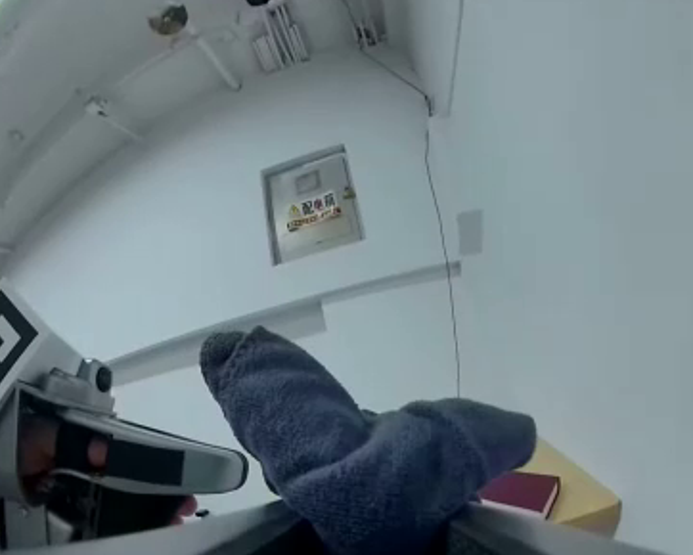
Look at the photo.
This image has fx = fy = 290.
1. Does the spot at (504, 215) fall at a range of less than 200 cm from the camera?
Yes
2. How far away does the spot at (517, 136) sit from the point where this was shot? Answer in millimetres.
723 mm
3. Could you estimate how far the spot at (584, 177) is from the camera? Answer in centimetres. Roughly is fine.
48 cm
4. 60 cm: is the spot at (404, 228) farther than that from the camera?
Yes
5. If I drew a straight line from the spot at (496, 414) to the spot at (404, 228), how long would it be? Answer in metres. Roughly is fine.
1.31 m
